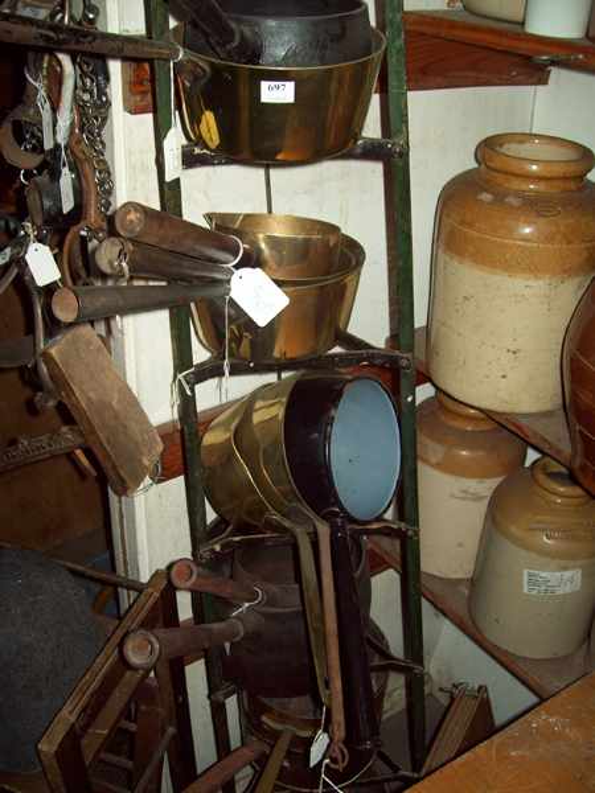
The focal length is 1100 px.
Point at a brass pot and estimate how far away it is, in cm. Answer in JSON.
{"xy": [277, 107], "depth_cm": 115.9}
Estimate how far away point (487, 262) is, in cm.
146.7
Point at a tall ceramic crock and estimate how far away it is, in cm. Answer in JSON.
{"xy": [458, 480], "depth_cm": 171.9}
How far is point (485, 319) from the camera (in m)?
1.50
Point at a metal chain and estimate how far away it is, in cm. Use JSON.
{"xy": [95, 123], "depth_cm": 137.1}
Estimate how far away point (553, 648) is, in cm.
167.2
